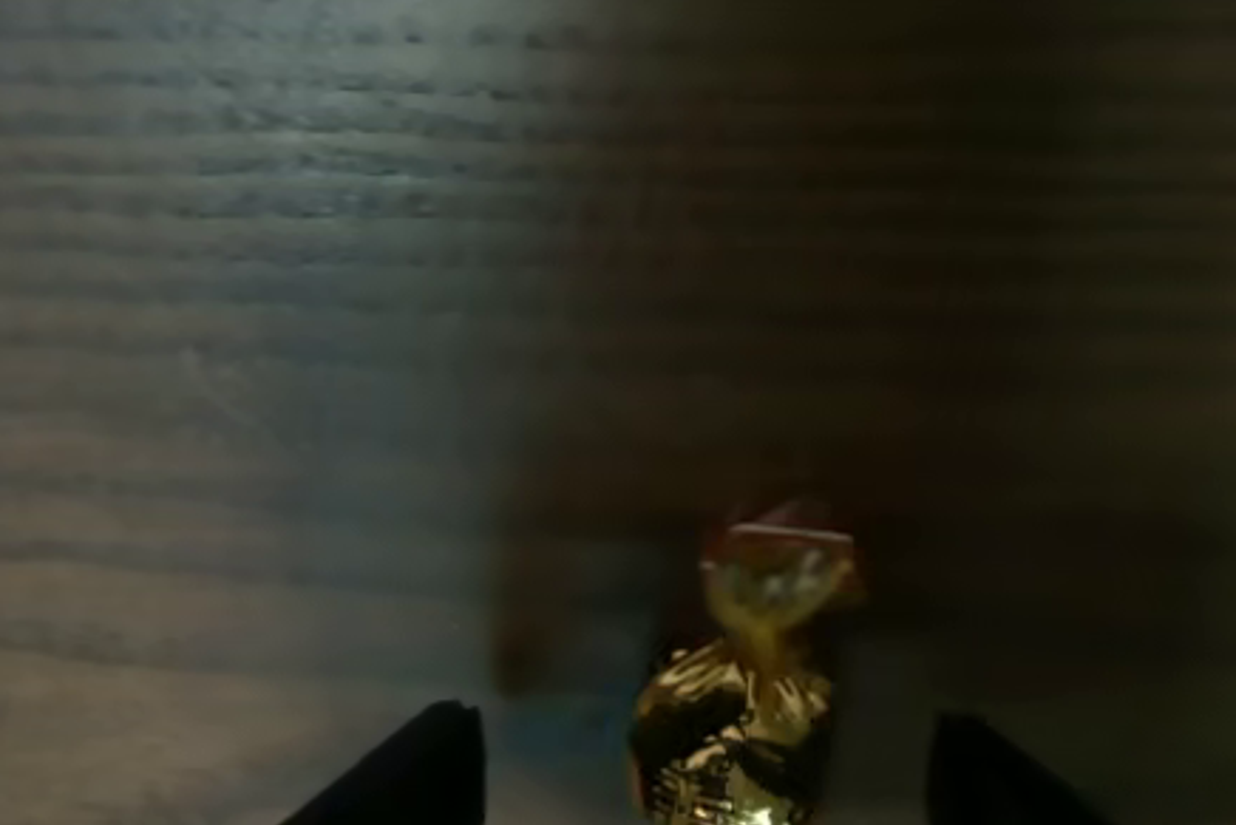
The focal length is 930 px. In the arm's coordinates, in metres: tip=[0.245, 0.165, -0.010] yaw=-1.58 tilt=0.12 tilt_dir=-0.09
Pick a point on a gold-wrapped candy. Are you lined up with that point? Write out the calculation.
Gold-wrapped candy: pixel (732, 710)
Going straight down, the gripper lands at: (721, 710)
Gap right in the image ≈ 0.001 m
Gap up in the image ≈ 0.008 m
Image right, in the arm's axes = (cos(yaw), sin(yaw)) = (cos(-1.58), sin(-1.58)) = (-0.009, -1.000)
Image up, in the arm's axes = (-sin(yaw), cos(yaw)) = (1.000, -0.009)
Move = gap right × image right + gap up × image up = 0.001 × (-0.009, -1.000) + 0.008 × (1.000, -0.009) = (0.008, -0.001) m
Goal = tip + move = (0.245, 0.165) + (0.008, -0.001) = (0.253, 0.164) m
Distance to move = √(0.008² + (-0.001)²) = 0.008 m
Lined up (within 0.02 m)? 0.008 < 0.02, so yes
